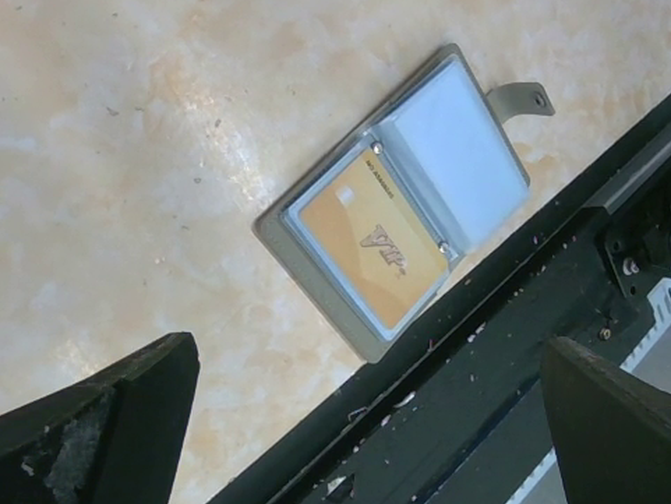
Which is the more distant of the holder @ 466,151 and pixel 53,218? holder @ 466,151
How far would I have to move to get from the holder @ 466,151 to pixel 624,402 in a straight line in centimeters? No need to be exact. 26
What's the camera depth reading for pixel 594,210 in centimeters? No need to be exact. 43
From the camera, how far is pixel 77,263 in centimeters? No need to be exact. 26
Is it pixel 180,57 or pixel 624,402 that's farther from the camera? pixel 180,57
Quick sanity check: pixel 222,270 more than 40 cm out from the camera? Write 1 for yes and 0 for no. 0
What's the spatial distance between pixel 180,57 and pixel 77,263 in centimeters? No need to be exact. 10
